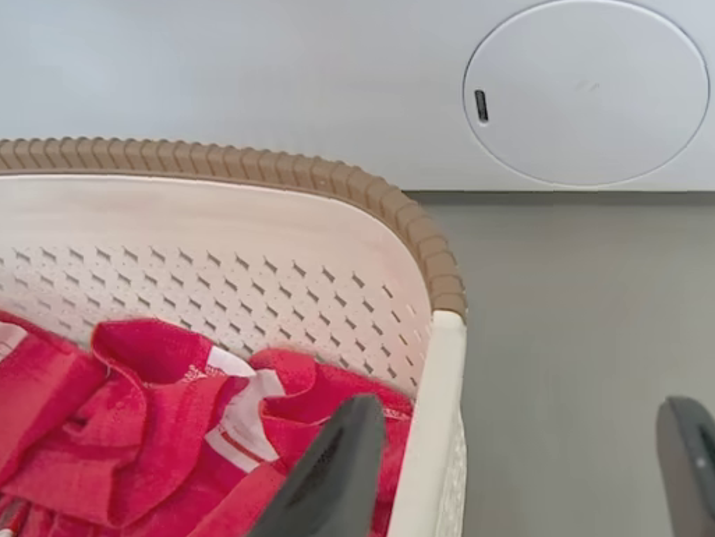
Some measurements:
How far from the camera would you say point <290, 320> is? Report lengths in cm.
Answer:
Around 26.2 cm.
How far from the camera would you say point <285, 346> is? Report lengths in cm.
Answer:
Around 27.2 cm.
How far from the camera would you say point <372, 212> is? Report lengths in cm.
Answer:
Around 20.5 cm.
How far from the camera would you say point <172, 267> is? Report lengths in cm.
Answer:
Around 26.3 cm.
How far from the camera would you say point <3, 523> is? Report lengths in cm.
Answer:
Around 27.7 cm.
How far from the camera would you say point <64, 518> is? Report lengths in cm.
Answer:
Around 27.1 cm.
